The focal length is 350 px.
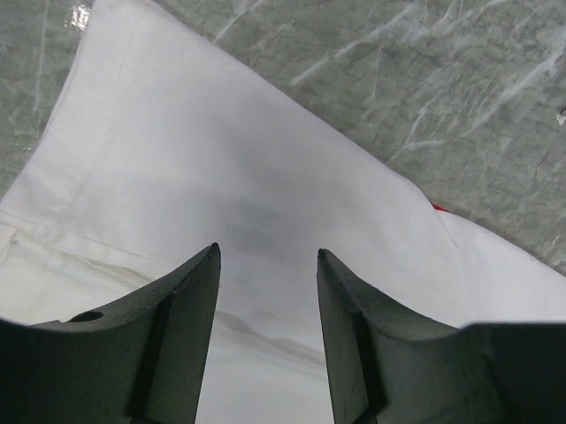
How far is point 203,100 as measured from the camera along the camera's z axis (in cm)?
18.5

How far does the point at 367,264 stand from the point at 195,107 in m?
0.15

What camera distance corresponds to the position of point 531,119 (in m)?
0.24

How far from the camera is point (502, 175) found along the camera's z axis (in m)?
0.24

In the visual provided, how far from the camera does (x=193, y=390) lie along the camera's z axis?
10.9 cm

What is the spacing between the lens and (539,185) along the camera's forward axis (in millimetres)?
255

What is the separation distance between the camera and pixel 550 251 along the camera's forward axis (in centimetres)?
27.9

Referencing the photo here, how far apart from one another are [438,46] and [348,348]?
0.645 feet

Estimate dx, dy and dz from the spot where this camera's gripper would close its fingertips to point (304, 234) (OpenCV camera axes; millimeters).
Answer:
(21, -5, 75)

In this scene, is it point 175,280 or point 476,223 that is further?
point 476,223

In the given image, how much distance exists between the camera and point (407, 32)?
198 millimetres

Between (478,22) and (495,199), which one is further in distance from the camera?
(495,199)

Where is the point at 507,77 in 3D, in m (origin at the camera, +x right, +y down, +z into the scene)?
(0.146, -0.089, 0.222)

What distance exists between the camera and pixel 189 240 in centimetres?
20.8

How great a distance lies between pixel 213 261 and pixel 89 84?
0.361 ft

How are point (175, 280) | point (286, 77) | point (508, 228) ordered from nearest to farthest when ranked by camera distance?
point (175, 280) < point (286, 77) < point (508, 228)

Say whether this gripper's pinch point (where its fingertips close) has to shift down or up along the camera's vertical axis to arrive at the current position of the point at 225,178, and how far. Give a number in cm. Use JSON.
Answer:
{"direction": "up", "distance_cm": 3.8}

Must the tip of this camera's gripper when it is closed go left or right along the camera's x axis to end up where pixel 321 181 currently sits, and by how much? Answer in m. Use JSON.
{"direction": "right", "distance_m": 0.030}

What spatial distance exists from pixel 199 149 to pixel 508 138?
20.7 cm

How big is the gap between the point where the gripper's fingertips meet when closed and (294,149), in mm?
79

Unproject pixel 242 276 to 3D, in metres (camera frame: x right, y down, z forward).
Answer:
(-0.025, 0.040, 0.224)

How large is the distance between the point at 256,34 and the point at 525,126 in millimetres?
193

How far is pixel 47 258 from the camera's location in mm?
183

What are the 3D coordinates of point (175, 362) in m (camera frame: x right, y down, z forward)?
(-0.028, 0.039, 0.090)

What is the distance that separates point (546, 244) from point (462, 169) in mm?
112

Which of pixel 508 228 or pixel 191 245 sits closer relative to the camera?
pixel 191 245

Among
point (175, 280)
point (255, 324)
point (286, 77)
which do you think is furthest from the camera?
point (255, 324)
